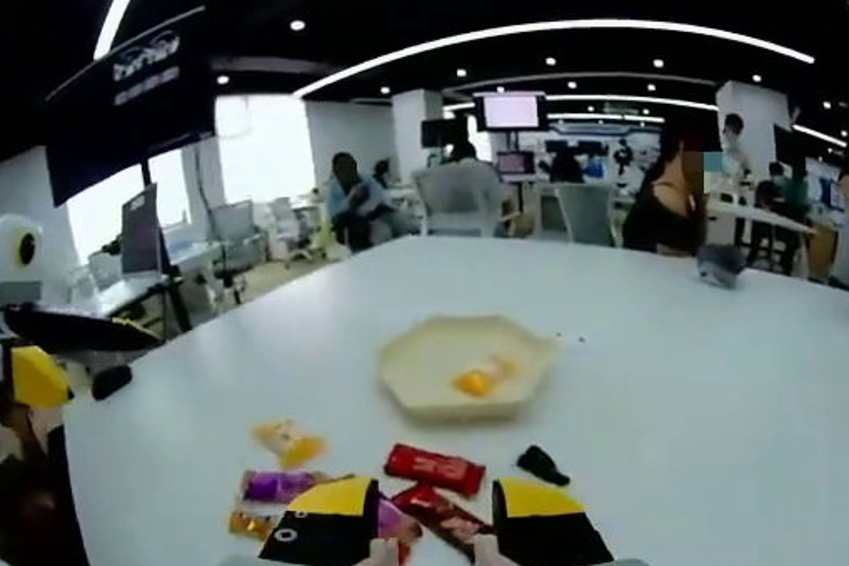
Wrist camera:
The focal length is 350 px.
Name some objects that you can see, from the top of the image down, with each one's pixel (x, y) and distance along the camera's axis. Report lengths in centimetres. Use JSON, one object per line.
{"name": "computer monitor", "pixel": [509, 111], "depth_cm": 246.4}
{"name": "computer monitor", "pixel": [434, 134], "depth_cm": 369.2}
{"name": "computer monitor", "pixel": [507, 162], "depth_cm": 268.9}
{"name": "office chair", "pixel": [452, 202], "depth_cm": 194.9}
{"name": "office chair", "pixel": [586, 209], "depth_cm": 119.4}
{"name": "office chair", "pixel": [291, 229], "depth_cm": 428.4}
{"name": "beige octagonal plate", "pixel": [419, 366], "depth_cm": 43.8}
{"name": "black plastic piece", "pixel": [534, 461], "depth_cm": 27.7}
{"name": "red candy wrapper", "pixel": [462, 476], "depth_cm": 26.6}
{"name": "purple candy wrapper", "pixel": [272, 488], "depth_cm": 25.3}
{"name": "red candy wrapper", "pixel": [454, 525], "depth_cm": 21.9}

